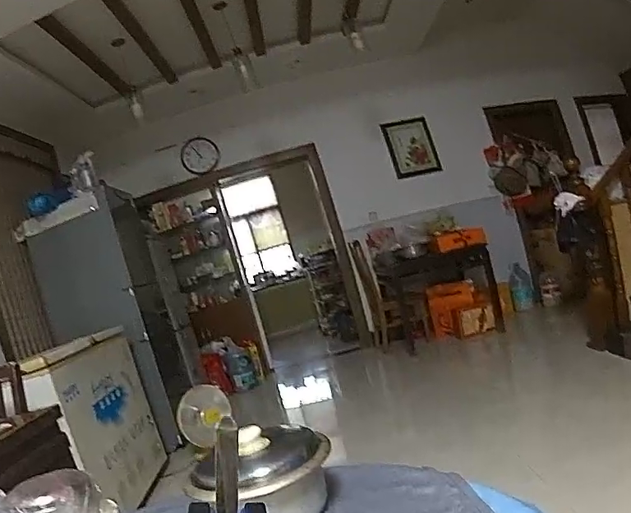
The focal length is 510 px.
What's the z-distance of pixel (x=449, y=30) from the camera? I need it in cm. ~485.7 cm.
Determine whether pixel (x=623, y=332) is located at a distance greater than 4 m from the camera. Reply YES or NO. NO.
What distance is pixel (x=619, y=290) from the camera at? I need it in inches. ~110.3 in.
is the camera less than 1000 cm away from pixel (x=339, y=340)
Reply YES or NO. YES.
